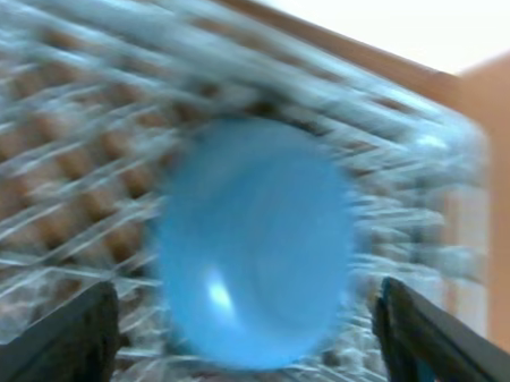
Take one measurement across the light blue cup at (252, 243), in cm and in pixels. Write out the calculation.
Physical size ≈ 16.2 cm
Endpoints: (155, 220), (354, 269)
Size in the image = √((354 - 155)² + (269 - 220)²) = 205 px
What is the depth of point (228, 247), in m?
0.248
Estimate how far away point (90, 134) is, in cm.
30.9
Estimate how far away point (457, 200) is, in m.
0.390
